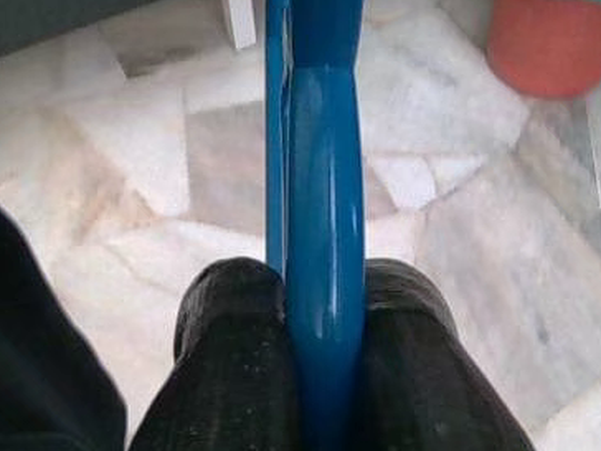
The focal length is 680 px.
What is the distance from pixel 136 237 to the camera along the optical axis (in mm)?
965

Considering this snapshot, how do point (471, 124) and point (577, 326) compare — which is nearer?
point (577, 326)

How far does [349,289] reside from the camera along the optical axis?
76mm

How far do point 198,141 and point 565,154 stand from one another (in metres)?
0.546

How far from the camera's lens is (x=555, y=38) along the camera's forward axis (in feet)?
3.139

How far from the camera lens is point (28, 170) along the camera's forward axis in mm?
1029

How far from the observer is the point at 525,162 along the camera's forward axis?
1009 millimetres

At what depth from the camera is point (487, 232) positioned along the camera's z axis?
955mm

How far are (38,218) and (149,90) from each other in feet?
0.912

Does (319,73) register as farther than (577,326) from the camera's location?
No

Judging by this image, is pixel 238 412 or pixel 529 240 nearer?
pixel 238 412

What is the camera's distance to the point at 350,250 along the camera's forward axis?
79 millimetres

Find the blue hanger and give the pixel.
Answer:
(322, 180)

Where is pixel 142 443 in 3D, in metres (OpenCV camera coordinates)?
(-0.015, 0.020, 0.061)

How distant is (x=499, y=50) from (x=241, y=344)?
3.499 ft

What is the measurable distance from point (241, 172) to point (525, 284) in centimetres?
43.0

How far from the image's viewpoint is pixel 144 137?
105.1 cm

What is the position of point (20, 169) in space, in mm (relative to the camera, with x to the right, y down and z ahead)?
(-435, -87, 1031)
